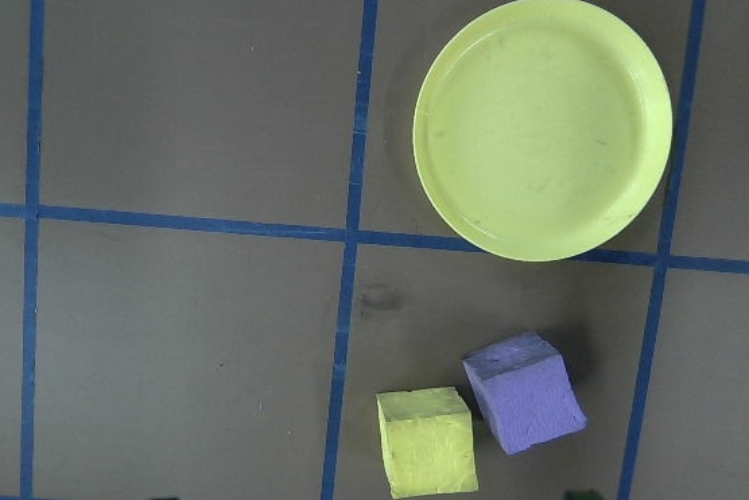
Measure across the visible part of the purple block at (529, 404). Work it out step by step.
True size ≈ 7.8 cm
Edges: (504, 341), (544, 441)
Size in pixels = √((544 - 504)² + (441 - 341)²) = 108 px
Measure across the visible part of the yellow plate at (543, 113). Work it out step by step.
True size ≈ 18.3 cm
Edges: (414, 129), (671, 129)
Size in pixels = 671 - 414 = 257 px
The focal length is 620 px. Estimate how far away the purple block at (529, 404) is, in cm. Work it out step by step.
Distance = focal length × true size / size in pixels = 620 × 7.8 / 108 = 44.8 cm
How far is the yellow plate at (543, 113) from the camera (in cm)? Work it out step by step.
Distance = focal length × true size / size in pixels = 620 × 18.3 / 257 = 44.1 cm
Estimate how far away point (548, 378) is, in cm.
42.5
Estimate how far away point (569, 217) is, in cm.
46.6
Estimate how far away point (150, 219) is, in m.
0.47
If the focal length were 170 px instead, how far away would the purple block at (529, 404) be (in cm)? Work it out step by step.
Distance = focal length × true size / size in pixels = 170 × 7.8 / 108 = 12.3 cm
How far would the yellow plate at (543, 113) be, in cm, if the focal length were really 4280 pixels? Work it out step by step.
Distance = focal length × true size / size in pixels = 4280 × 18.3 / 257 = 304.8 cm
